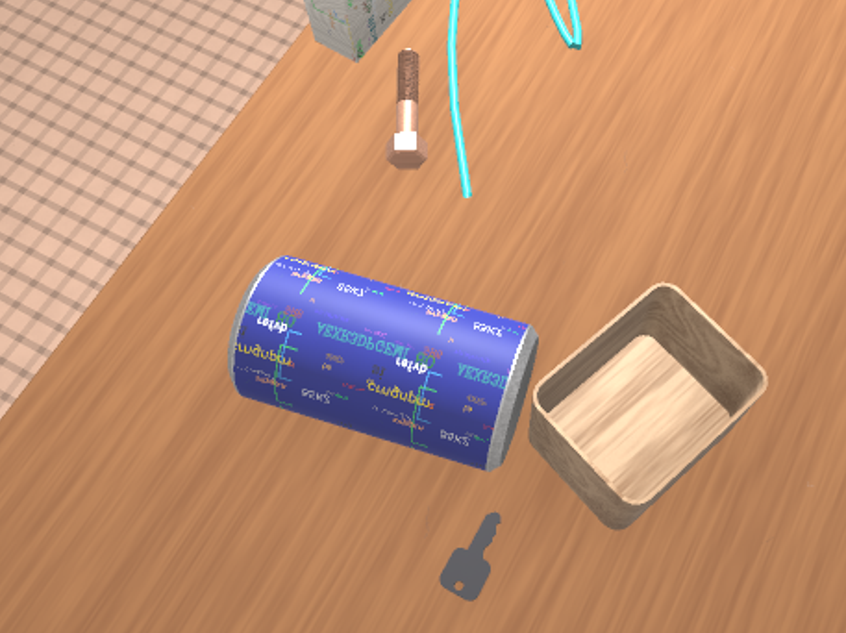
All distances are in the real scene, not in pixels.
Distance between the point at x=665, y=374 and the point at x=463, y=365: 115 millimetres
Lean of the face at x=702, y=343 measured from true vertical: 0 deg
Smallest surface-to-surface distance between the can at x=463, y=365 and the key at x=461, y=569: 21 millimetres
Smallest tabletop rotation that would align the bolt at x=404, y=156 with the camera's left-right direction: 90 deg
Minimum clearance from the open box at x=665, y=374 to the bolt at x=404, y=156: 140 millimetres
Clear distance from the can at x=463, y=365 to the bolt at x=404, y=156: 81 millimetres
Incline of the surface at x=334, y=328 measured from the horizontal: 6 deg
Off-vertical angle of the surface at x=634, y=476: 90 deg
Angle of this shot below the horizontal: 66 deg
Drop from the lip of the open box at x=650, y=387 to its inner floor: 56 millimetres
